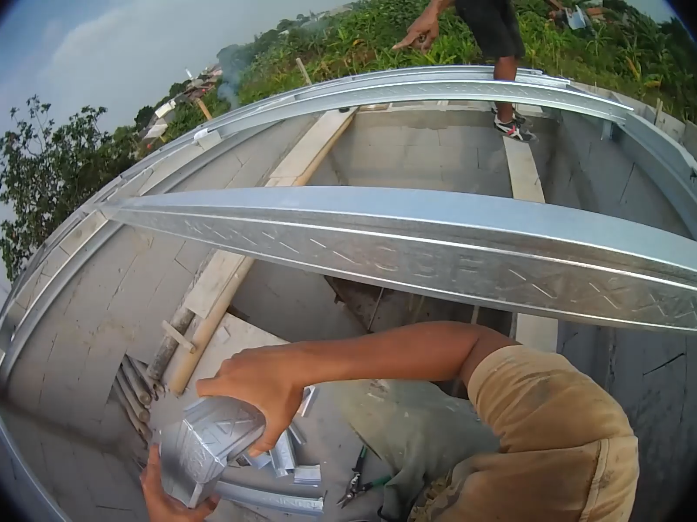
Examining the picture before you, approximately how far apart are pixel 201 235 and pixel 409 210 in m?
0.285

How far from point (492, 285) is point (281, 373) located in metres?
0.214

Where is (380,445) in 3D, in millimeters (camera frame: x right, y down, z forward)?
(58, 321, 382)

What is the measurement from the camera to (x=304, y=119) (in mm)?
1858

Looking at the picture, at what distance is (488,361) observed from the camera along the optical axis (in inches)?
9.52

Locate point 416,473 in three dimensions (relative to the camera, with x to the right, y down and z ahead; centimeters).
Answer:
(11.3, 34.9, 32.5)

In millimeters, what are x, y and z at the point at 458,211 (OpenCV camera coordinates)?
(63, -28, 143)

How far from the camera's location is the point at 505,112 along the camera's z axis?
1.059m

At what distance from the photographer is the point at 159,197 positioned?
347mm

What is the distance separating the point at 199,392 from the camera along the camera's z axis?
0.785 feet

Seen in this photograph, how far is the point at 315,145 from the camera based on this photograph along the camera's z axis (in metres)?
1.550

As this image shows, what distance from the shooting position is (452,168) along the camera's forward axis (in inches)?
74.47

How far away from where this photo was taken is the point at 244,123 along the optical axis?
128.6cm

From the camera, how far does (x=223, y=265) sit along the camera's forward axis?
46.53 inches
